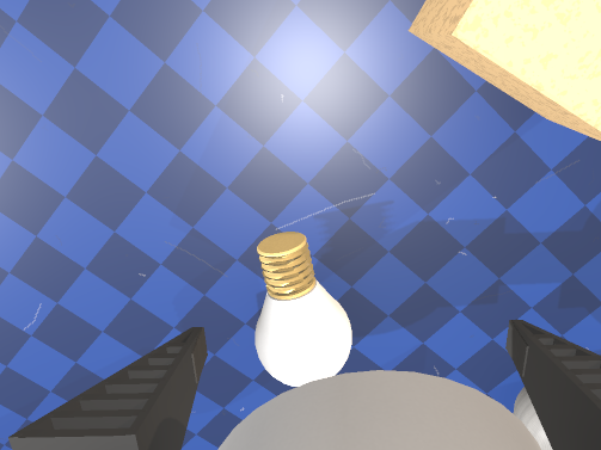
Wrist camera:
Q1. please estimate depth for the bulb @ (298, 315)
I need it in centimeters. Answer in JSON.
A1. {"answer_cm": 15.3}

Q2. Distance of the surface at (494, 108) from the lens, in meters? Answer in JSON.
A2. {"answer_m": 0.153}

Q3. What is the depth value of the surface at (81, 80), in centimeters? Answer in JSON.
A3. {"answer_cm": 15.3}

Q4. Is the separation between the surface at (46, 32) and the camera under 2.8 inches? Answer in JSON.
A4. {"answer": false}

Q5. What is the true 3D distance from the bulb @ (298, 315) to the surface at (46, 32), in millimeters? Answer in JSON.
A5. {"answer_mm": 116}

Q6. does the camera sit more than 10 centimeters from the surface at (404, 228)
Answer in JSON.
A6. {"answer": true}

